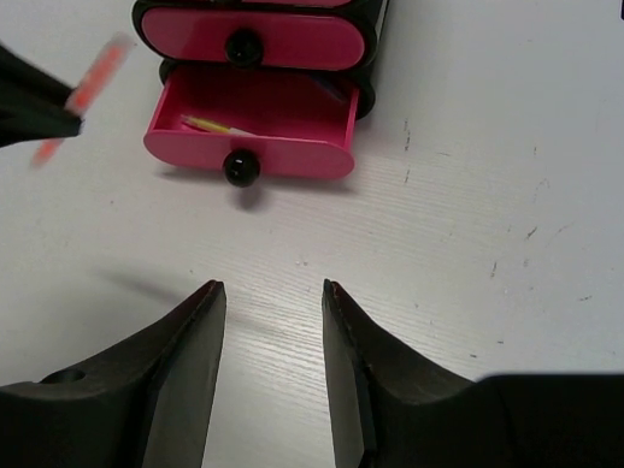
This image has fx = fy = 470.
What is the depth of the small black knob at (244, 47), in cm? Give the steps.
Real size: about 2.8 cm
Opposite edges: (244, 29), (244, 67)
Size in the image = 67 - 29 = 38 px
Distance from the camera = focal length * real size / size in the image = 470 * 2.8 / 38 = 34.6 cm
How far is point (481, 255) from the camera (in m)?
0.361
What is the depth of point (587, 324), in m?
0.329
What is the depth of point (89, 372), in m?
0.077
